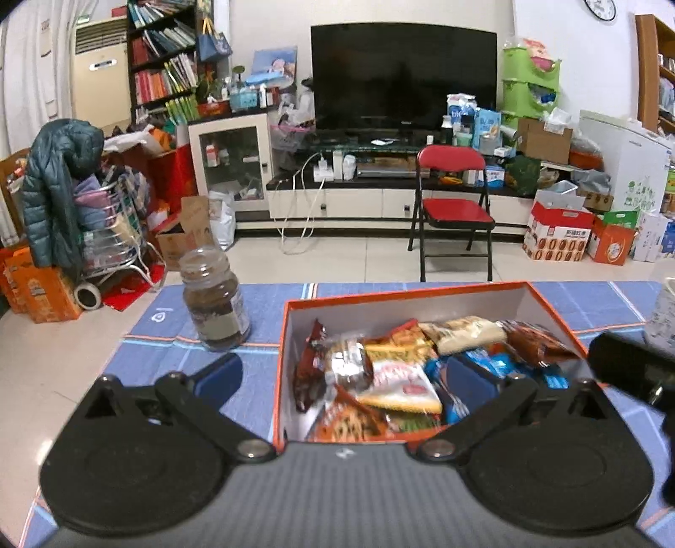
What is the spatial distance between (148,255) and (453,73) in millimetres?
1848

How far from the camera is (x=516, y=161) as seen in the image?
1316 millimetres

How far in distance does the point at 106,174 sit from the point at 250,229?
852 mm

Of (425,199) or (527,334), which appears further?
(425,199)

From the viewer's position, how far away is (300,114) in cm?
153.5

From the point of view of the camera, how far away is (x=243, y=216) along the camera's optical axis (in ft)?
5.359

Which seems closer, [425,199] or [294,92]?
[425,199]

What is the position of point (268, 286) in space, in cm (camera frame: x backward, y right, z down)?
(-54.0, -13.9, 1.1)

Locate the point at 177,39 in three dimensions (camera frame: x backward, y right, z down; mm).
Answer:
(-1336, -1091, -1538)

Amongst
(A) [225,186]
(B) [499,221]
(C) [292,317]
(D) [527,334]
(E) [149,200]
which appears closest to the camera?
(D) [527,334]

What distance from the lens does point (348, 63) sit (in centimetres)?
142.2

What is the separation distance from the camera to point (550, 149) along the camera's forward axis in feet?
4.436

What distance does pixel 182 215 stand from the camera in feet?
4.441

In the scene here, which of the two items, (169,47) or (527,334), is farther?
(169,47)

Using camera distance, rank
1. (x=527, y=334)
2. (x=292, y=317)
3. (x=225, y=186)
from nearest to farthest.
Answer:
(x=527, y=334), (x=292, y=317), (x=225, y=186)

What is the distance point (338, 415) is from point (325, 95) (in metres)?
1.728

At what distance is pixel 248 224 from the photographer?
5.294 feet

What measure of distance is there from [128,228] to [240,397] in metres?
1.191

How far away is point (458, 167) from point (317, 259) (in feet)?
2.499

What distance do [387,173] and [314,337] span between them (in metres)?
1.337

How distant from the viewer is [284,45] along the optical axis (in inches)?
64.11

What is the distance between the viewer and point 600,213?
4.369ft

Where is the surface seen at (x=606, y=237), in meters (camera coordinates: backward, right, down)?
(-1.269, 1.406, -0.232)
